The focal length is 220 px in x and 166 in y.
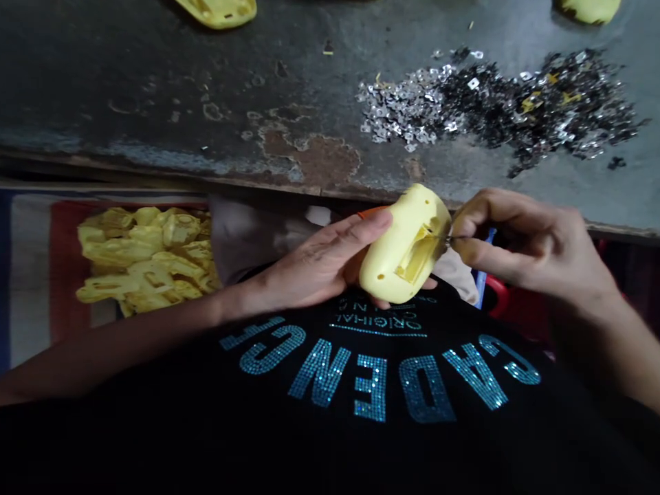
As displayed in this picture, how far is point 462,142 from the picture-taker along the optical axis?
209mm

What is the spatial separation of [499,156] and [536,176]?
0.050 meters

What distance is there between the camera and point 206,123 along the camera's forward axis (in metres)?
0.223

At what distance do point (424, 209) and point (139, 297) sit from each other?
0.873m

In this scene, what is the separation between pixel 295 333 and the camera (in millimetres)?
141

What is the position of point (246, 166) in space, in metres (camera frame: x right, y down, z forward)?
(-0.074, -0.099, 0.221)

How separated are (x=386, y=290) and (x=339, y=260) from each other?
0.129ft

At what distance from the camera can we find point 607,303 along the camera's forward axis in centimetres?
11.3

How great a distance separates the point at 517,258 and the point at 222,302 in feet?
0.659

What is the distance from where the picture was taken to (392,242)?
0.456ft

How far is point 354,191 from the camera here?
0.215 metres

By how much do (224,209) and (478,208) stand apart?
1.222 feet

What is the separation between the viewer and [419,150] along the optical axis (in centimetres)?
21.2

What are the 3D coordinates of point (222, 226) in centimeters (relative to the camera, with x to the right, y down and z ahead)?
(-16.3, -4.3, 38.1)

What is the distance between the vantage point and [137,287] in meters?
0.688

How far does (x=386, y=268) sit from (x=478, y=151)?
205 mm

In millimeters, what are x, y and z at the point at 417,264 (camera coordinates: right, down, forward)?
(65, 17, 156)

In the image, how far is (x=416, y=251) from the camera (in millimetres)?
165
